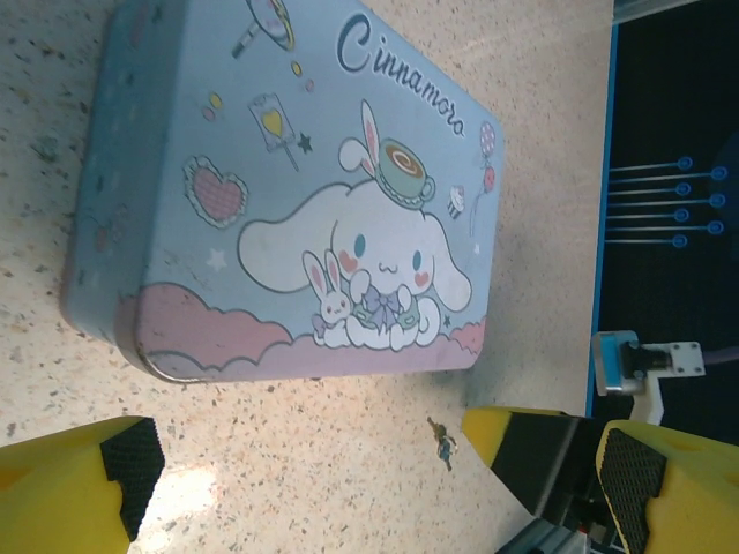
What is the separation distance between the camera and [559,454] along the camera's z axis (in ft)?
0.823

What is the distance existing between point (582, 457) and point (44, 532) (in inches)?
10.37

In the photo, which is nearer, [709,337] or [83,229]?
[83,229]

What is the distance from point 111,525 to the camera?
0.079 meters

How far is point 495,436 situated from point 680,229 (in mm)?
539

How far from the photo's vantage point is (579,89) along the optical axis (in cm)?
54.8

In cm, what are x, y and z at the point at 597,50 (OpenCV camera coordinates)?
(30.8, -30.5, 60.0)

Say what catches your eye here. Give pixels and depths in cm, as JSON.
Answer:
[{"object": "key", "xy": [439, 441], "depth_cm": 34.4}]

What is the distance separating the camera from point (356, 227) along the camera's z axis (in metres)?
0.158

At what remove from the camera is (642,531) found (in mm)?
79

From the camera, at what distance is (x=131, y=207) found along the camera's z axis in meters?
0.117

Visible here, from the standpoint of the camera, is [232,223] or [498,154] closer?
[232,223]

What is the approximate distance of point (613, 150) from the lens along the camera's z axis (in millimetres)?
694

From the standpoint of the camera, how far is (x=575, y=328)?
1.898 feet

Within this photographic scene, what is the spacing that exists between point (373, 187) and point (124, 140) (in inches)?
3.16

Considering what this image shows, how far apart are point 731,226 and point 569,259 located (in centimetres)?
24.5

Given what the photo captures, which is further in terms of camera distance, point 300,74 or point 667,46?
point 667,46

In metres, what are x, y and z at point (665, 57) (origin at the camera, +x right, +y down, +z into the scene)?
(0.437, -0.324, 0.656)
